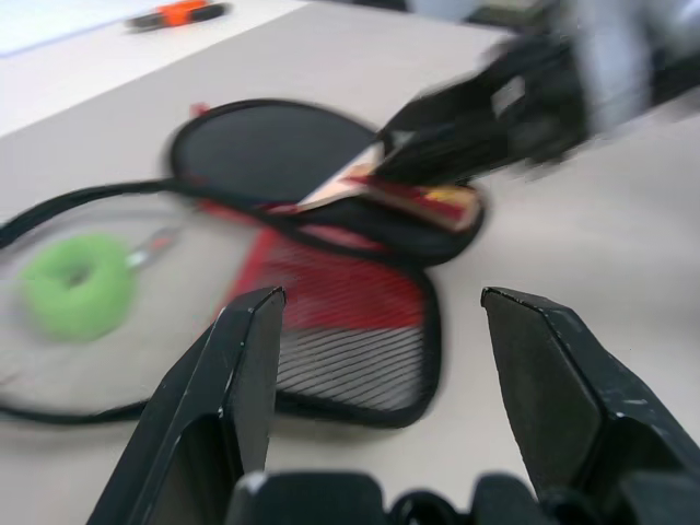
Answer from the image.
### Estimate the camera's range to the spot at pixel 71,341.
The spot at pixel 71,341 sits about 22.7 cm away.

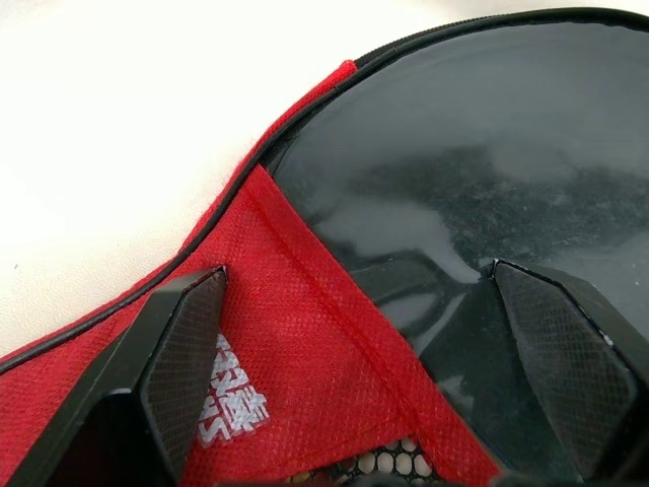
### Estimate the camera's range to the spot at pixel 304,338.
The spot at pixel 304,338 sits about 9.4 cm away.

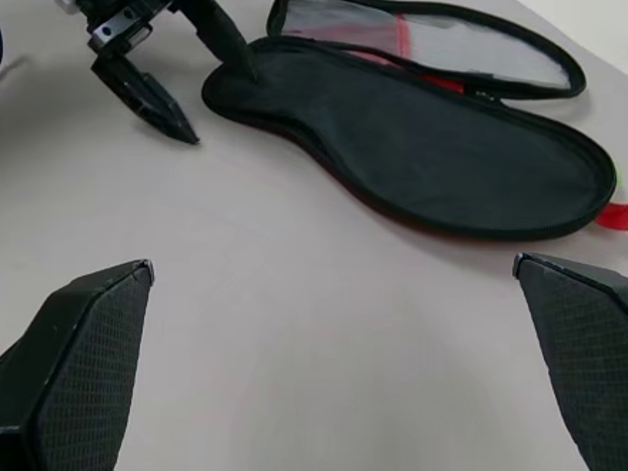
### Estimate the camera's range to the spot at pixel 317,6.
The spot at pixel 317,6 sits about 52.0 cm away.

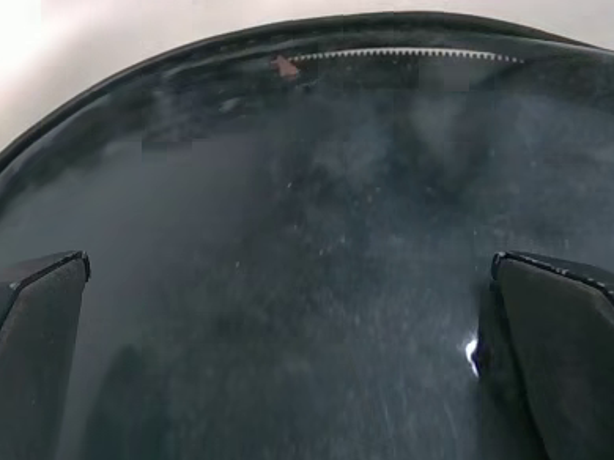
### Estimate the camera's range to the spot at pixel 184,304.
The spot at pixel 184,304 sits about 11.6 cm away.

